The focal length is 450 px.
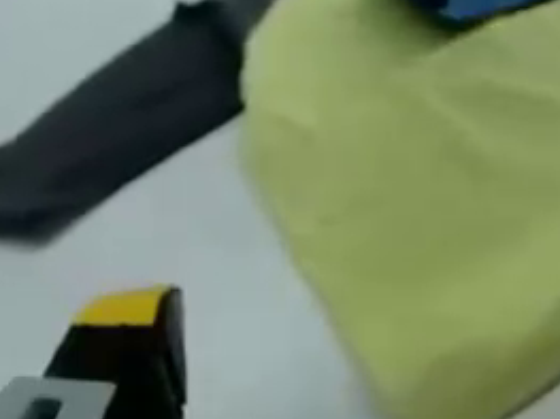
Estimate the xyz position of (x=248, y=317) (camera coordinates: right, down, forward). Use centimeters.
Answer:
(-1.7, 5.0, 20.6)

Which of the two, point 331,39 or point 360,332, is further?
point 331,39

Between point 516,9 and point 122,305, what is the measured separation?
1.158 ft

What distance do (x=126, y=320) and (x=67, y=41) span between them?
0.36 m

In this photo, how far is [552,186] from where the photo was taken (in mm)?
208

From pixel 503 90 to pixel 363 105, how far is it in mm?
93

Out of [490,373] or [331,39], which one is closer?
[490,373]

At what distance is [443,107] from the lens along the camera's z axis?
9.95 inches

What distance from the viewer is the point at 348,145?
0.25 metres

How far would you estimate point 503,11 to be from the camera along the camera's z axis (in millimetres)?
302

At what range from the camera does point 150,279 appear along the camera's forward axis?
225 millimetres

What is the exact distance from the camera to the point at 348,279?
0.675 feet

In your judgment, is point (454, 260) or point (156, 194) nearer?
point (454, 260)

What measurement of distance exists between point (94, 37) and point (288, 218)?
0.27m

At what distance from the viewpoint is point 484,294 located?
18.4cm

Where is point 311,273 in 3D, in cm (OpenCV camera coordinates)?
(1.4, 3.0, 21.2)

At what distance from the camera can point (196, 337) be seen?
0.20 m
